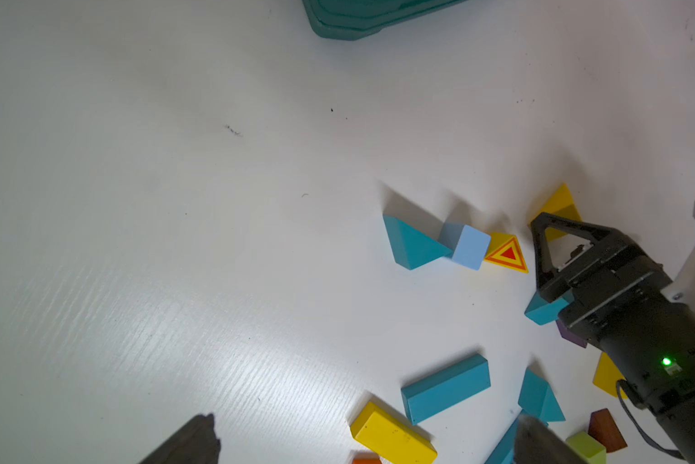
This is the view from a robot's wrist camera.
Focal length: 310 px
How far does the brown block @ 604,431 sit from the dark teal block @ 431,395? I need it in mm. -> Roughly 266 mm
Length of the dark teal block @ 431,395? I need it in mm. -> Roughly 91 mm
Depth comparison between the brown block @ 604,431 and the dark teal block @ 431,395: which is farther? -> The brown block
